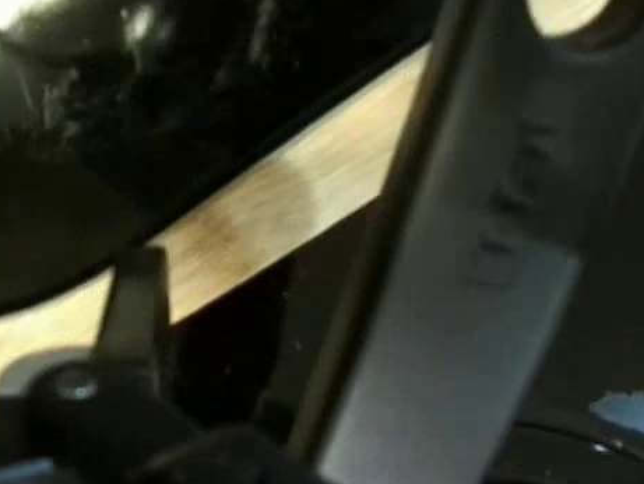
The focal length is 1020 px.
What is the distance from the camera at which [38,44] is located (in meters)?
0.228

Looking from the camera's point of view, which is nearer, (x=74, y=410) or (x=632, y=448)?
(x=74, y=410)

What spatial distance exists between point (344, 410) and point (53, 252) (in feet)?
0.333

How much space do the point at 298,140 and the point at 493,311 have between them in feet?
0.266

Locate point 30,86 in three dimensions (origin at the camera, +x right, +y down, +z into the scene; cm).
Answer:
(-6.7, -3.6, 23.1)

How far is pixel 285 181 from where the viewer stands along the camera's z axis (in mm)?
237

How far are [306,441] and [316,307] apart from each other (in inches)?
3.20

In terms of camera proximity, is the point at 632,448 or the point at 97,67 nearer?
the point at 97,67

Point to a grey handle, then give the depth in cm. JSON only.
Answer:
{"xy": [465, 337], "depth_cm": 17.3}

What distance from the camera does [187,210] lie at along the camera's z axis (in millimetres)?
246

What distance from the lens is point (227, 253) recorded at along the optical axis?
0.242 meters

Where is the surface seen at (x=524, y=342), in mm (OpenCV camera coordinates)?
(34, 17, 175)

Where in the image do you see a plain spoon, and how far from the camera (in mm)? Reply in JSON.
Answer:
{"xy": [282, 206], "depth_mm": 239}

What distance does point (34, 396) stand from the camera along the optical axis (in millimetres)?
113

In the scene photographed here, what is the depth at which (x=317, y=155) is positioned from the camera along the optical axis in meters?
0.237

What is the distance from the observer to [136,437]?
105 millimetres

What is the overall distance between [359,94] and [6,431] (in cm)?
14.3

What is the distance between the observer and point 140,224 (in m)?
0.246
